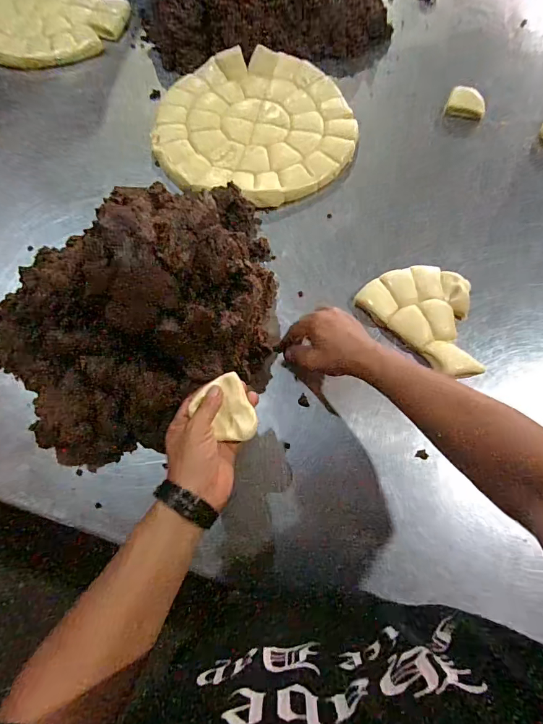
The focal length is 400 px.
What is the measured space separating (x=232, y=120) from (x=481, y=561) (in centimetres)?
75.6

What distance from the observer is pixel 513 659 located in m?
0.26

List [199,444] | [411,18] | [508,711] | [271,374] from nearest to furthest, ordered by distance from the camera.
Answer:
[508,711], [199,444], [271,374], [411,18]

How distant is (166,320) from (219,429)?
0.13m

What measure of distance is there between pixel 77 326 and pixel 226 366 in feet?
0.58

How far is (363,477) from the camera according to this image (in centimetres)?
51.0

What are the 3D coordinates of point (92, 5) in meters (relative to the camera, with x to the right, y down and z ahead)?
(-0.352, -0.699, 0.791)

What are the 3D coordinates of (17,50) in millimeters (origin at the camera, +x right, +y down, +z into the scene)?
(-460, -563, 728)

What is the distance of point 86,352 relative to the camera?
47.1 cm

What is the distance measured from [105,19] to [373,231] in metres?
0.68

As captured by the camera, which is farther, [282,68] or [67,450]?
[282,68]

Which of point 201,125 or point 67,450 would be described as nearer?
point 67,450

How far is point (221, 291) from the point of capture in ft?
1.52

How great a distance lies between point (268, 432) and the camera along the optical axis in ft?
1.70

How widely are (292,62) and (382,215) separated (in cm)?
34.9

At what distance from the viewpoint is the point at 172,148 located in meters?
0.66

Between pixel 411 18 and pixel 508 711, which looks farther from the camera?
pixel 411 18

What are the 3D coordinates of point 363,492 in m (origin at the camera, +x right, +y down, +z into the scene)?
(0.116, 0.164, 0.506)

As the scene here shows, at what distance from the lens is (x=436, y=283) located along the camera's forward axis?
57.3 centimetres

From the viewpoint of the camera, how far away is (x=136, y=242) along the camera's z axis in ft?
1.31

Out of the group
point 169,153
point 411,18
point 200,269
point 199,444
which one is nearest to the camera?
point 199,444

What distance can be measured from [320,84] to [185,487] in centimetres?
73.1

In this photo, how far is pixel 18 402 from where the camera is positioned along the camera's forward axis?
53.6 centimetres
